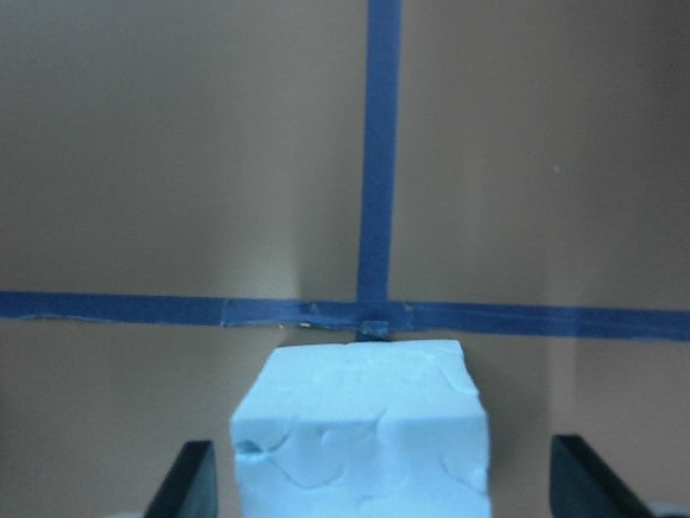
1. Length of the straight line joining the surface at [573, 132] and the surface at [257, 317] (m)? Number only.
0.117
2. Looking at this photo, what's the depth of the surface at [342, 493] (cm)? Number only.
12.6
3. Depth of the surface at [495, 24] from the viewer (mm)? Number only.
168
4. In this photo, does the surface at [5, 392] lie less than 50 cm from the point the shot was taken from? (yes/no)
yes
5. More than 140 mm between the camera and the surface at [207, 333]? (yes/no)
yes
